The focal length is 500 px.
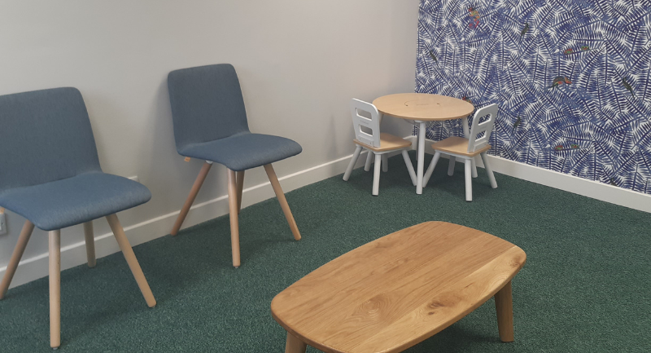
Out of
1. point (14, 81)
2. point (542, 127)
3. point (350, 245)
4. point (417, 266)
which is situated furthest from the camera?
point (542, 127)

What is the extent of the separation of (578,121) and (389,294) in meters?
2.12

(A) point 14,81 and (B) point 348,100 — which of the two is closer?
(A) point 14,81

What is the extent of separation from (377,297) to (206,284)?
98cm

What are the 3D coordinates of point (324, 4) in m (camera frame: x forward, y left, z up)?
(2.98, 0.01, 1.03)

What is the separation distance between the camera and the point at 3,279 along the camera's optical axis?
202cm

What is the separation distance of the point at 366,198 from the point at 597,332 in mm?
1464

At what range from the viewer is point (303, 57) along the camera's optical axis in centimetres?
298

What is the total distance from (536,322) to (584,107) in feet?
5.19

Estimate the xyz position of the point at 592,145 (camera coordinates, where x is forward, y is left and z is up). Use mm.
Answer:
(2928, -1571, 182)

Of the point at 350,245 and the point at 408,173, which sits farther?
the point at 408,173

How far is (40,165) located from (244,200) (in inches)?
44.5

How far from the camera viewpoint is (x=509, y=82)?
126 inches

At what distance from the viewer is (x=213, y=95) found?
2.49 metres

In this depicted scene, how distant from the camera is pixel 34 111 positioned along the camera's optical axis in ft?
6.48

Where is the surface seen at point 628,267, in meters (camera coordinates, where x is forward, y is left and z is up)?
(2.22, -1.35, -0.41)

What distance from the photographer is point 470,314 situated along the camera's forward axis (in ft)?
6.28

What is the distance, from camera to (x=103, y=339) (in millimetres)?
1806

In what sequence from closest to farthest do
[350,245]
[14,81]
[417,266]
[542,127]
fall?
1. [417,266]
2. [14,81]
3. [350,245]
4. [542,127]

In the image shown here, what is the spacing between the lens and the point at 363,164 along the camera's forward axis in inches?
140

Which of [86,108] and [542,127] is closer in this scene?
[86,108]

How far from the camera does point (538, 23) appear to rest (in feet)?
9.75

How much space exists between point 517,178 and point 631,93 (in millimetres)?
832
